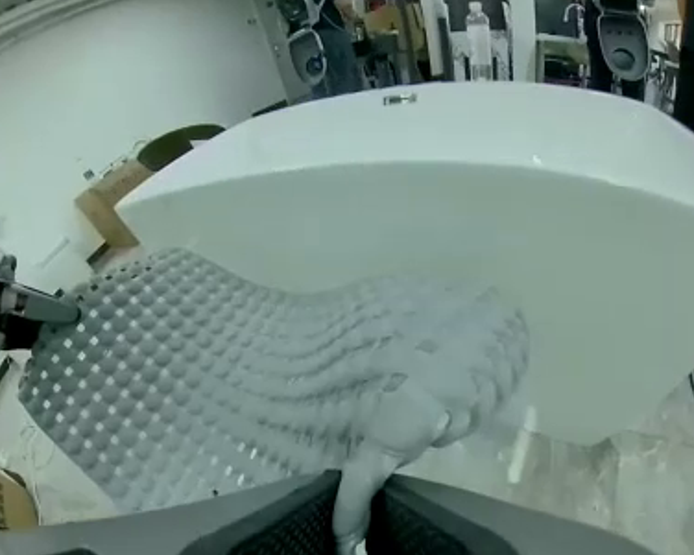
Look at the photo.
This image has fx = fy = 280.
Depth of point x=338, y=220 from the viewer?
I'd estimate 15.8 inches.
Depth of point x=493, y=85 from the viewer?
I'd estimate 26.2 inches.
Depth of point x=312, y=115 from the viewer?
I'd estimate 38.3 inches.
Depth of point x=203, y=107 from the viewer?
I'd estimate 122.2 inches.
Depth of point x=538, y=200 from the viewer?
I'd estimate 9.9 inches.
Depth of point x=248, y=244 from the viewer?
I'd estimate 21.3 inches.
